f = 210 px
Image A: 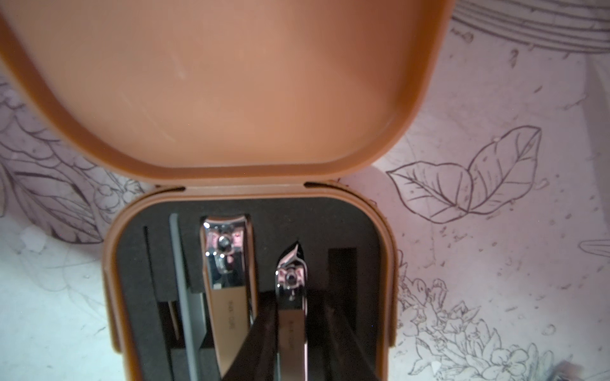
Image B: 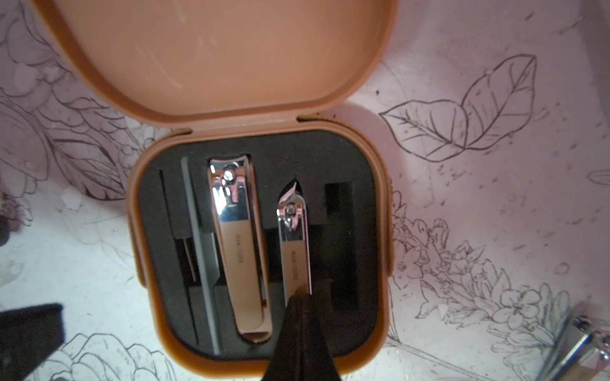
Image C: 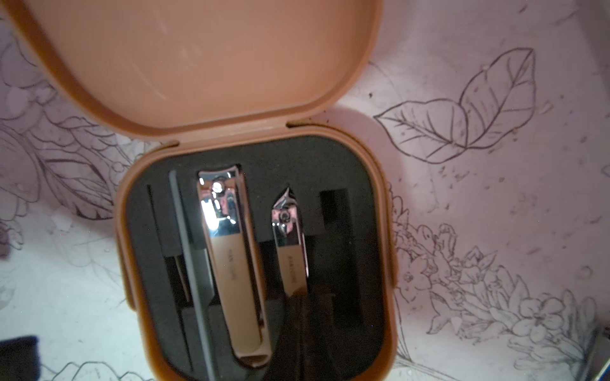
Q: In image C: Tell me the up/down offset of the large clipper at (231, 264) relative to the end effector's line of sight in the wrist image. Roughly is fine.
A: Up by 24 mm.
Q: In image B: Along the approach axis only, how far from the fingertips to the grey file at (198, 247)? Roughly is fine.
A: 9 mm.
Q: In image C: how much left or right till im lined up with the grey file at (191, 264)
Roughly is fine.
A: Left by 45 mm.
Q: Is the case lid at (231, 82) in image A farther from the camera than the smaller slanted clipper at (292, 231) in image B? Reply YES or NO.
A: NO.
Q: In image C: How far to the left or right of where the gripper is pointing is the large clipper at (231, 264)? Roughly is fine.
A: Left by 28 mm.
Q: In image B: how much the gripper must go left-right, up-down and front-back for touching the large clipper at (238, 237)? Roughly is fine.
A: Left by 27 mm; up by 29 mm; forward by 9 mm.
